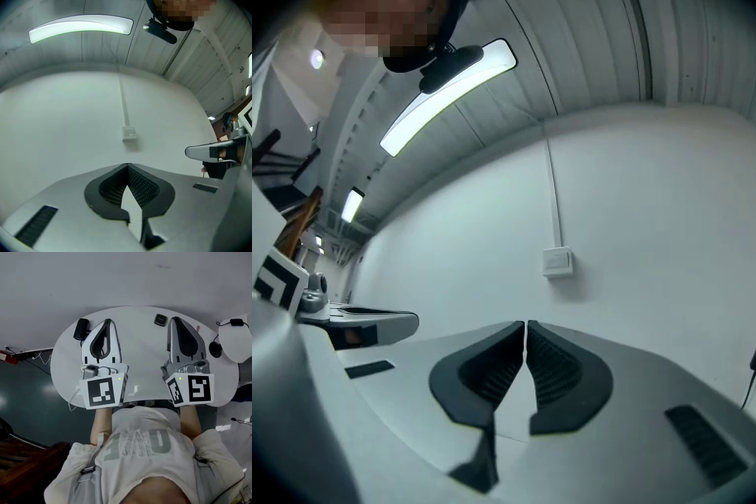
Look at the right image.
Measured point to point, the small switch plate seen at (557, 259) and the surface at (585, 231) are 15.0 cm apart.
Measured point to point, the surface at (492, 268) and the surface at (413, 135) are 112.7 cm apart.
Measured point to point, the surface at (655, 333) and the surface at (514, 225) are 59.6 cm apart.
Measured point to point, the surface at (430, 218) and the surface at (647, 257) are 127.3 cm apart.
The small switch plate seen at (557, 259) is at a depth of 40.8 cm.
